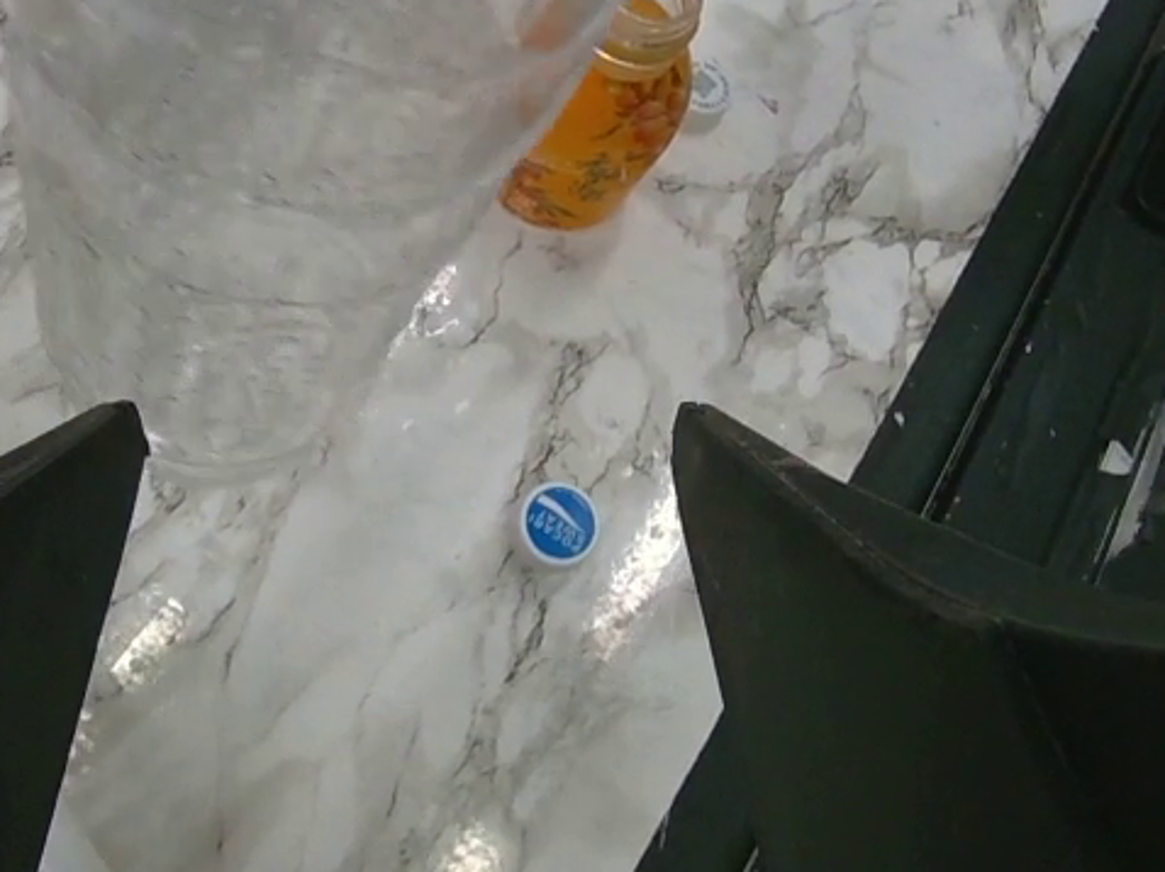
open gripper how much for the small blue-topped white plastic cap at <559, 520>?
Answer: Roughly 28 millimetres
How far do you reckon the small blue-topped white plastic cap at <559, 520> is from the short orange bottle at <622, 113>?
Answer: Roughly 139 millimetres
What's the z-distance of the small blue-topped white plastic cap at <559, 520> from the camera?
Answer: Roughly 328 millimetres
